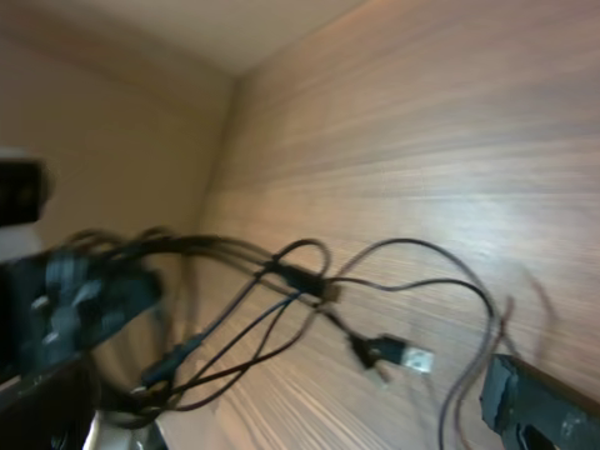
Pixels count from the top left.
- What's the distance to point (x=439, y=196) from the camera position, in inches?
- 14.8 in
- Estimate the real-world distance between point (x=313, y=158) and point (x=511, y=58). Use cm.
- 28.7 cm
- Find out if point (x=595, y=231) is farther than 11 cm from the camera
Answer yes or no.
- Yes
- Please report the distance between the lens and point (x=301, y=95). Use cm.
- 65.2 cm
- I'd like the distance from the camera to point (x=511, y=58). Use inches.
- 13.6 in
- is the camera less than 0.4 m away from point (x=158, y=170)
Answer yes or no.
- No
